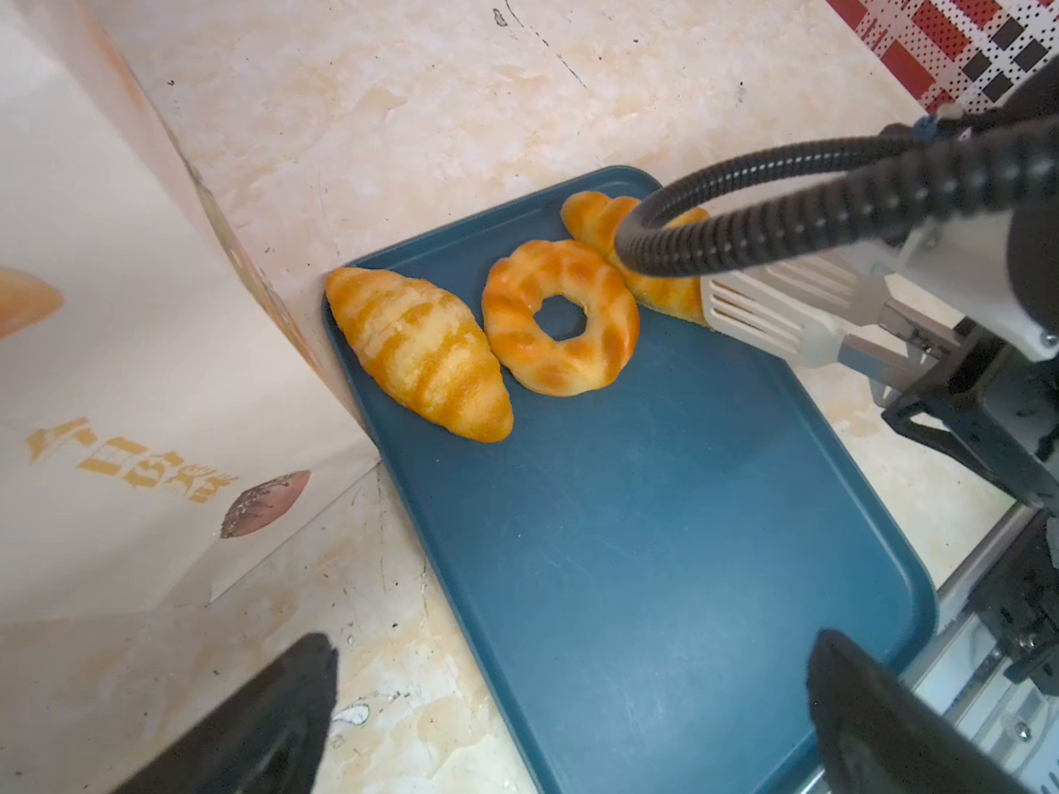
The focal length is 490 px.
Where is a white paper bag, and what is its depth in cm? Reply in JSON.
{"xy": [56, 332], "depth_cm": 9.7}
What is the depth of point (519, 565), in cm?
28.1
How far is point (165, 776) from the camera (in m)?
0.062
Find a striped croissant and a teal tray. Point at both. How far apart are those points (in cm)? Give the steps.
Striped croissant: at (418, 350), depth ≈ 26.7 cm
Teal tray: at (656, 556), depth ≈ 29.7 cm
Offset in the image plane ≈ 17.7 cm
Depth offset = 29.7 − 26.7 = 3.0 cm
Total distance = √(offset in the image plane² + depth offset²) = √(17.7² + 3.0²) = 18.0 cm
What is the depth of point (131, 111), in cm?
8.7
